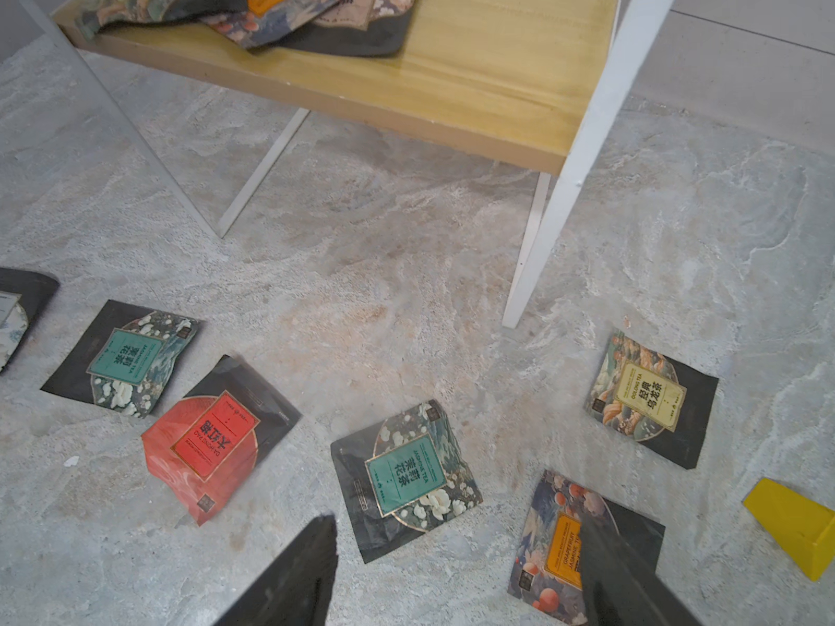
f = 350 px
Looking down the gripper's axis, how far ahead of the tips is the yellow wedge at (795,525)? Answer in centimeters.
About 9.6 centimeters along the axis.

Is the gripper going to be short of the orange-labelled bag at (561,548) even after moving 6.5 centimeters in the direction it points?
yes

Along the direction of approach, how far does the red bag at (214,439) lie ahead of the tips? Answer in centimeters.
13.7 centimeters or so.

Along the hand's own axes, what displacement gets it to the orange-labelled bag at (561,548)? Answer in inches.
It's 2.8 inches right, 5.6 inches down and 3.6 inches forward in the gripper's frame.

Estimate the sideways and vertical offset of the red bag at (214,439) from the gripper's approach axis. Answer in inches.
Aligning the claw with the red bag at (214,439) in the gripper frame takes 7.1 inches left and 3.8 inches down.

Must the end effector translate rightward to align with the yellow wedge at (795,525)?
yes

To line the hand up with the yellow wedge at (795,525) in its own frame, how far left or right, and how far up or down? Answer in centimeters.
To center the yellow wedge at (795,525) on the tool axis, the gripper moves 22.7 centimeters right and 12.6 centimeters down.

